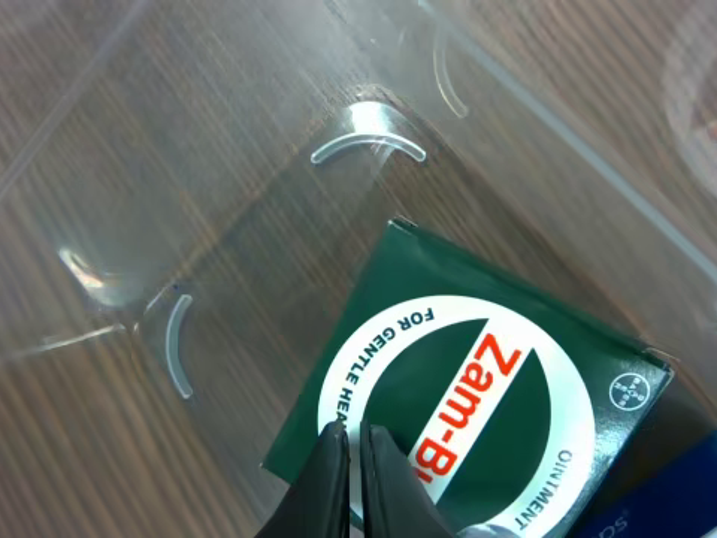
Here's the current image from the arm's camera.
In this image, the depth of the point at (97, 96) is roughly 0.152 metres.
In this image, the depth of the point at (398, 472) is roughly 0.071 metres.
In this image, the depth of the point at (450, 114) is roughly 0.127 metres.
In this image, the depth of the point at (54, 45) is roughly 0.155 metres.
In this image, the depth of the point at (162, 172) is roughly 0.148 metres.
